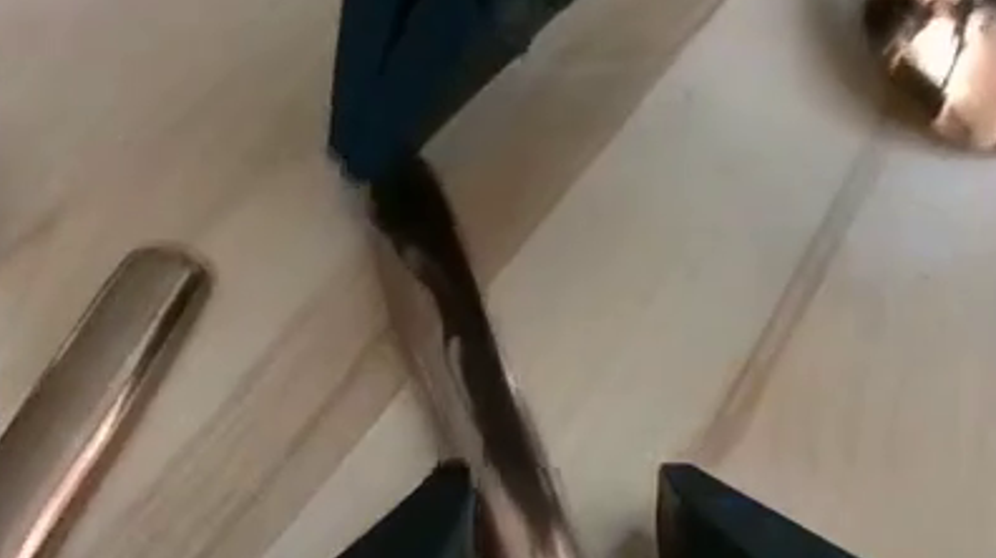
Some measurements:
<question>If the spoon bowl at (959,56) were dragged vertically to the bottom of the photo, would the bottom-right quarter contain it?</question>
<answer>Yes</answer>
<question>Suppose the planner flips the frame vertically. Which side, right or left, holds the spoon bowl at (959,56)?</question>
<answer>Right</answer>
